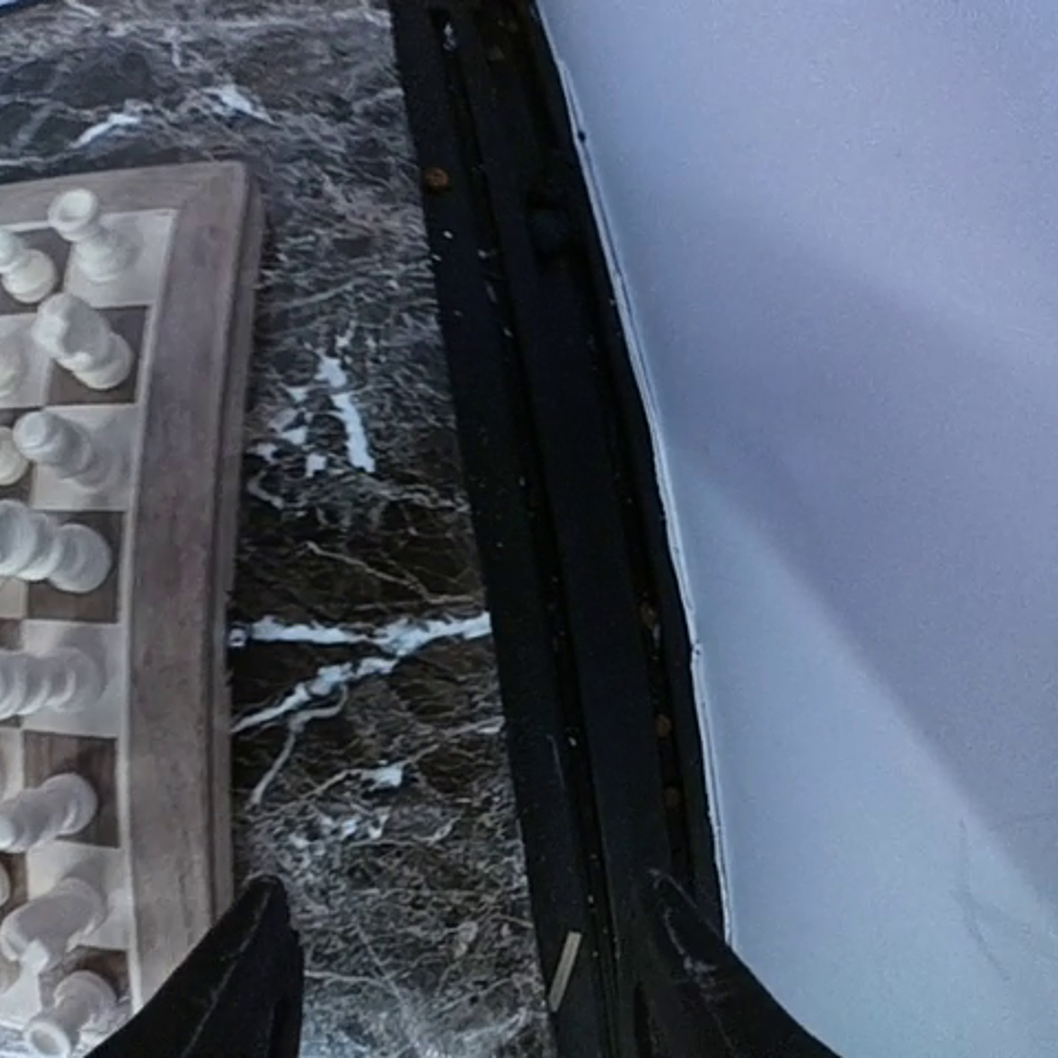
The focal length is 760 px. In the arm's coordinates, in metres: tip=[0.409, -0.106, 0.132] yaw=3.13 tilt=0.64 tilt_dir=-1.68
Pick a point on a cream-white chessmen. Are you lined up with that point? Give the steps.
Cream-white chessmen: at (18, 552)
Going straight down, the gripper lands at: (431, 788)
Gap right in the image ≈ -0.094 m
Gap up in the image ≈ 0.057 m
Image right, in the arm's axes = (cos(yaw), sin(yaw)) = (cos(3.13), sin(3.13)) = (-1.000, 0.012)
Image up, in the arm's axes = (-sin(yaw), cos(yaw)) = (-0.012, -1.000)
Move = gap right × image right + gap up × image up = -0.094 × (-1.000, 0.012) + 0.057 × (-0.012, -1.000) = (0.093, -0.058) m
Target = tip + move = (0.409, -0.106) + (0.093, -0.058) = (0.502, -0.164) m
Distance to move = √(0.093² + (-0.058)²) = 0.110 m
Lined up (within 0.02 m)? 0.110 ≥ 0.02, so no
